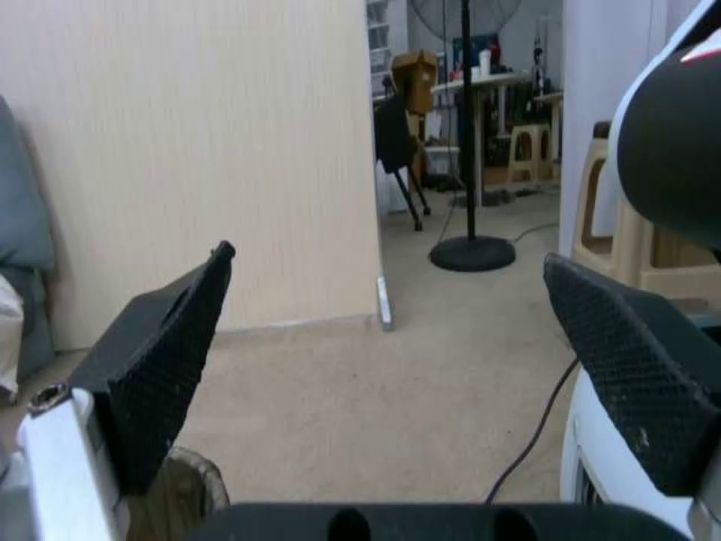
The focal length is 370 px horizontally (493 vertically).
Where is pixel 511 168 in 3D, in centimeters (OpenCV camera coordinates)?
(133.3, -68.8, 326.6)

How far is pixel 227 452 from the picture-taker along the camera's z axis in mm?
807

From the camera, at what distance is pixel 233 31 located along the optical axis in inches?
44.42

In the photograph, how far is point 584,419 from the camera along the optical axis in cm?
46.3

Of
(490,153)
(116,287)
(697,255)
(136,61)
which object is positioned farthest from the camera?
(490,153)

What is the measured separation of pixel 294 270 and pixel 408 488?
751 mm

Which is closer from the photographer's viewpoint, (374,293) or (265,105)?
(265,105)

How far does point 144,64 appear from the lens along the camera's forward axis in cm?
113.7

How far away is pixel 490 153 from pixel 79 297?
3546 mm

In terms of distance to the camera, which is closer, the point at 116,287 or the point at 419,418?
the point at 419,418

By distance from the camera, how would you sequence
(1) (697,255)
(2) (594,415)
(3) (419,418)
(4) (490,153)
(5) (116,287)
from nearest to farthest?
(2) (594,415) < (3) (419,418) < (1) (697,255) < (5) (116,287) < (4) (490,153)

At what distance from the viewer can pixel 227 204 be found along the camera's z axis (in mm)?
1224

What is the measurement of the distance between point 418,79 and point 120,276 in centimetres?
348.3

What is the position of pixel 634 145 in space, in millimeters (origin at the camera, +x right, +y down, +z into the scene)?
(270, -94, 359)

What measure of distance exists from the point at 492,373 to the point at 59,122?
1.435 meters

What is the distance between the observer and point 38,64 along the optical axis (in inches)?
44.26

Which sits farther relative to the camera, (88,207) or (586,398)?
(88,207)

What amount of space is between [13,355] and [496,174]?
3.501 meters

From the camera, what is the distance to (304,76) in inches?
45.67

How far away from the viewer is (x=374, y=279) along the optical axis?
1.290 m

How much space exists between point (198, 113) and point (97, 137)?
33.7 centimetres

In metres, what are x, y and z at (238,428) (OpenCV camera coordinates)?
(-0.295, 0.282, 0.871)

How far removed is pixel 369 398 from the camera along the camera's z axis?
0.910 m
